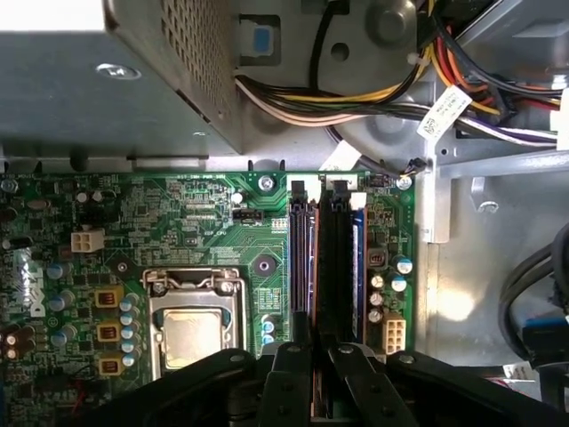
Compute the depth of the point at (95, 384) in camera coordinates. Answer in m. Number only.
0.189
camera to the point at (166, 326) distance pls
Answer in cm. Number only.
18.3
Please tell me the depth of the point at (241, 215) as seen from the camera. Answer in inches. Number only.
7.2
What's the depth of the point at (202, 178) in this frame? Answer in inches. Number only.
7.2
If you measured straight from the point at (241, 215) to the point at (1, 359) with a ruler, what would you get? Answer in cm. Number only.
15.1
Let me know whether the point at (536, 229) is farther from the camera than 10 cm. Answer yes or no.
yes
